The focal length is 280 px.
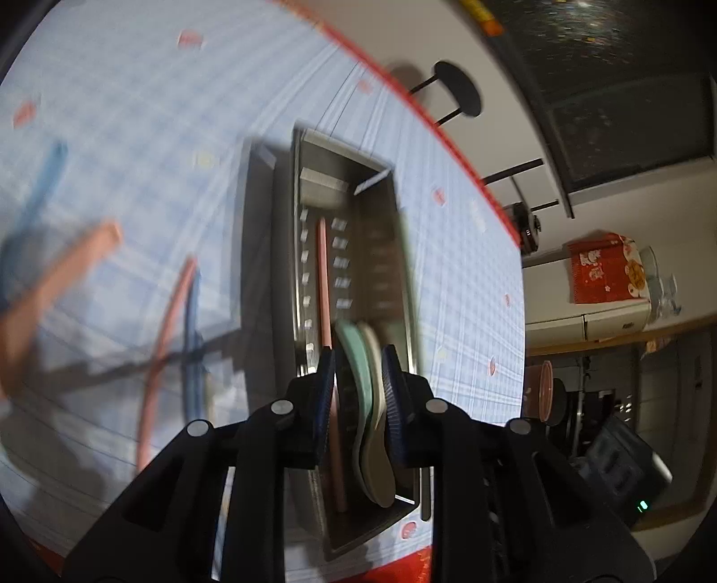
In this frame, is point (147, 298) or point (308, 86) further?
point (308, 86)

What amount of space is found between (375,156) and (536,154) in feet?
4.26

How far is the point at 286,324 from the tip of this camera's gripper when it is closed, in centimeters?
4.8

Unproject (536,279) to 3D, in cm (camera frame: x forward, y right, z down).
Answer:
(164.9, 124.1, -6.1)

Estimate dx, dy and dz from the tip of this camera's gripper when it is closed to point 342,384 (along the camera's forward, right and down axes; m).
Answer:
(0.064, -0.012, 0.036)

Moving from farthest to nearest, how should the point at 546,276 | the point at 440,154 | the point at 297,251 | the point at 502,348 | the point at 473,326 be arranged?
the point at 546,276 > the point at 502,348 > the point at 440,154 > the point at 473,326 > the point at 297,251

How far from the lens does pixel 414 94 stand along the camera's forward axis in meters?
0.96

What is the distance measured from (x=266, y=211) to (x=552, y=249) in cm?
215.4

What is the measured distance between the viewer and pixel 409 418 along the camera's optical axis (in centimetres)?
7.6

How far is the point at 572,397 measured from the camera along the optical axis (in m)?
2.36

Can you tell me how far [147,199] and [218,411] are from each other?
133 millimetres

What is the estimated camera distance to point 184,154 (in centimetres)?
14.2

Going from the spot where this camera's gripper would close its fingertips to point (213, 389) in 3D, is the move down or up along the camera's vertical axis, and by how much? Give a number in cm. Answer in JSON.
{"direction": "down", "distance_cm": 2.4}

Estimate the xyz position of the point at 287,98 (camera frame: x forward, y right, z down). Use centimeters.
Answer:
(20.8, -6.6, -17.6)

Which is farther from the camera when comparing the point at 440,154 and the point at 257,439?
the point at 440,154

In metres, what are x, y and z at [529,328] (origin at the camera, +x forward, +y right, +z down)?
(1.560, 1.121, 0.270)

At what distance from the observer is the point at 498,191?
1.38 m

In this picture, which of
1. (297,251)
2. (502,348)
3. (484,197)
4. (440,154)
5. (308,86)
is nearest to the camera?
(297,251)

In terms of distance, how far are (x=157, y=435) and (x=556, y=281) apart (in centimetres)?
202.3

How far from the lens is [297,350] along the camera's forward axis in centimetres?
13.5

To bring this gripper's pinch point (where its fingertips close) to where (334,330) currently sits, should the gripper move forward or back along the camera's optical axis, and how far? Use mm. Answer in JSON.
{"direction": "forward", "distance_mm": 70}

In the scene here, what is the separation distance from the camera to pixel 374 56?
2.706ft

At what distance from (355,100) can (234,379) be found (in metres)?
0.32

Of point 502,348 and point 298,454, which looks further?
point 502,348

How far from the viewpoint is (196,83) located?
147mm

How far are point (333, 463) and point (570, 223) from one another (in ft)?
6.43

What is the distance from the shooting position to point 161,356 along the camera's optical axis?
0.12 meters
